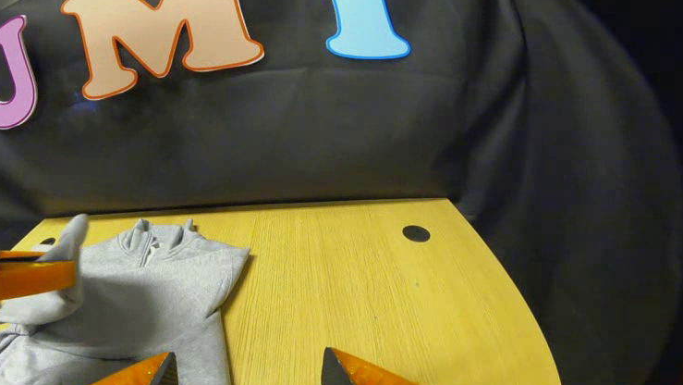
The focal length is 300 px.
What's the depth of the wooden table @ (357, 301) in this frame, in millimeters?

378 millimeters

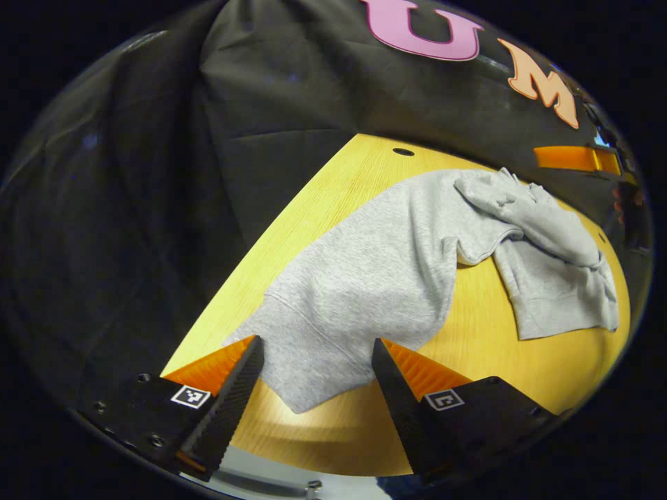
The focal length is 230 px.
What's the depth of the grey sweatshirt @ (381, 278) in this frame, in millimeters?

194 millimeters

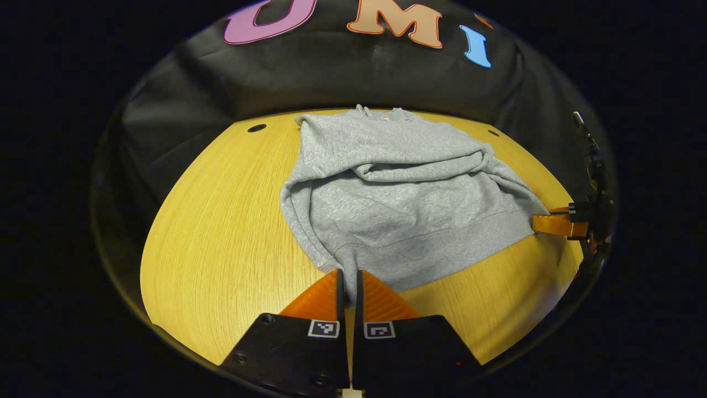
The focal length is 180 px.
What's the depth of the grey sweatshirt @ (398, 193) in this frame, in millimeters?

211 millimeters

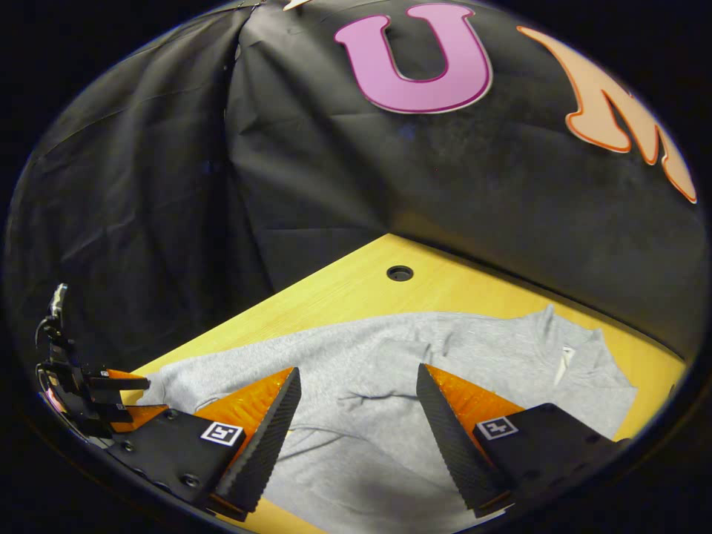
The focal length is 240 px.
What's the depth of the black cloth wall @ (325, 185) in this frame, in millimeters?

580 millimeters

